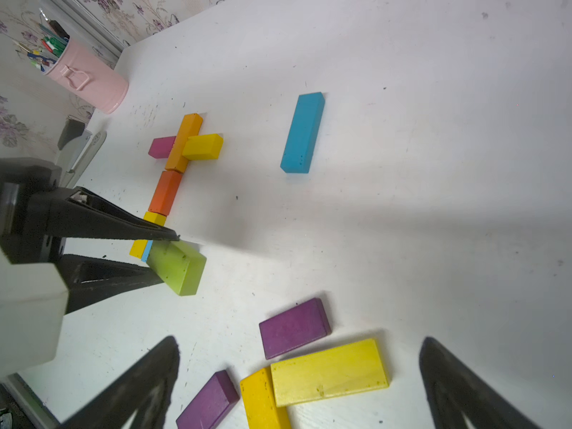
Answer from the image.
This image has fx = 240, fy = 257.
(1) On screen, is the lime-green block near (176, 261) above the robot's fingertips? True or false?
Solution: true
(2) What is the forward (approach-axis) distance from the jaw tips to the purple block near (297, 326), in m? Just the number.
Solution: 0.077
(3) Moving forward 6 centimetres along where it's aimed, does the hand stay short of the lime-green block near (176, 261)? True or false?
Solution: true
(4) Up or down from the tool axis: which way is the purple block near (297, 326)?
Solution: down
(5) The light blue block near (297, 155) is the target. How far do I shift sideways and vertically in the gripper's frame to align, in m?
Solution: right 0.003 / up 0.024
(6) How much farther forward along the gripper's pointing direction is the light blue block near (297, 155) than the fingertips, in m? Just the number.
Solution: 0.190
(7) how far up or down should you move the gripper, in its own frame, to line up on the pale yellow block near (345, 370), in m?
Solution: down 0.087
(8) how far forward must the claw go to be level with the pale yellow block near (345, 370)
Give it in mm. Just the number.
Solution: 47
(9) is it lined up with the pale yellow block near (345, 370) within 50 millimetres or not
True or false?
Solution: false
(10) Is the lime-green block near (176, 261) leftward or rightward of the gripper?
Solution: left
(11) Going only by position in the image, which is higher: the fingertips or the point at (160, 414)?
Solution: the fingertips
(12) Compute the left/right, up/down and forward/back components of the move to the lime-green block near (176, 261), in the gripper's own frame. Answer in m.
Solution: left 0.097 / down 0.033 / forward 0.096
